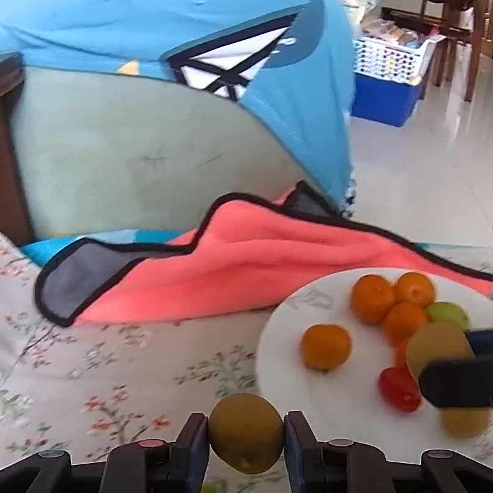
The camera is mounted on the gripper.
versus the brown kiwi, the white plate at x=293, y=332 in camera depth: farther
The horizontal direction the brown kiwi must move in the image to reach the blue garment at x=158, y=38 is left.
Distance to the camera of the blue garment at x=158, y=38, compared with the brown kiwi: farther.
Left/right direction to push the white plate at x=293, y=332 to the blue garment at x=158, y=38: left.
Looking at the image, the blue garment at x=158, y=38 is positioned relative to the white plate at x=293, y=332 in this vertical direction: up.
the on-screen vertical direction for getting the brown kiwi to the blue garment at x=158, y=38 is up
